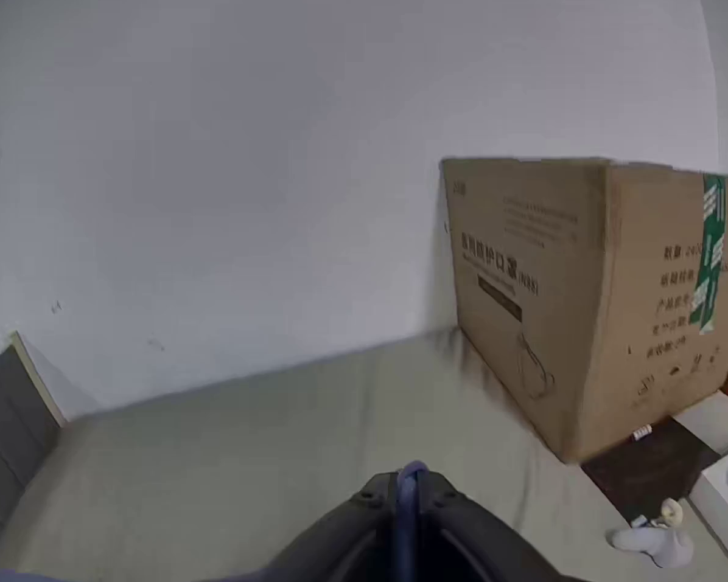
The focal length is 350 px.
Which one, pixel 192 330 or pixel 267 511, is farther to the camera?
pixel 192 330

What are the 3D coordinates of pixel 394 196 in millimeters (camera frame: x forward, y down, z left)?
(896, -251, -77)

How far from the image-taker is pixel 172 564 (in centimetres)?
42.8

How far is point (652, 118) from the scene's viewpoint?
83.6 cm

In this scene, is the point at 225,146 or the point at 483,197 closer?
the point at 483,197

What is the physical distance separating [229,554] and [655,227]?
0.83 m

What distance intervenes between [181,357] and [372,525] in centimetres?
106.6

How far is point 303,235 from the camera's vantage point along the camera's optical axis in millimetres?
902

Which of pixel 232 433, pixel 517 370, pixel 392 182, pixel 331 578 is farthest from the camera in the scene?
pixel 392 182

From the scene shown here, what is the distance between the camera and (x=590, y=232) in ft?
1.22

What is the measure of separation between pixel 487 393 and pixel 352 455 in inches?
13.07

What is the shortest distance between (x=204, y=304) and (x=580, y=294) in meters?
0.91

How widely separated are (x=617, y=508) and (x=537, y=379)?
28.3 cm

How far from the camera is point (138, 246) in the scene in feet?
2.78

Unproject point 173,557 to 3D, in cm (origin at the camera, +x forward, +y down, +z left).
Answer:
(44.4, 46.4, 37.0)

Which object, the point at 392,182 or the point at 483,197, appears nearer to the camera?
the point at 483,197

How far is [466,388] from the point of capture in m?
0.75

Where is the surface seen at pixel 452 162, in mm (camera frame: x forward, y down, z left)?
(820, -328, -214)

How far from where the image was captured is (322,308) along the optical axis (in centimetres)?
97.3

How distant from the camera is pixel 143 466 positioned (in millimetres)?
688

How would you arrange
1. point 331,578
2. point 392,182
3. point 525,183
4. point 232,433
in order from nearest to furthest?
point 331,578
point 525,183
point 232,433
point 392,182

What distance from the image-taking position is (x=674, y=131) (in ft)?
2.78

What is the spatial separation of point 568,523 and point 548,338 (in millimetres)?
309
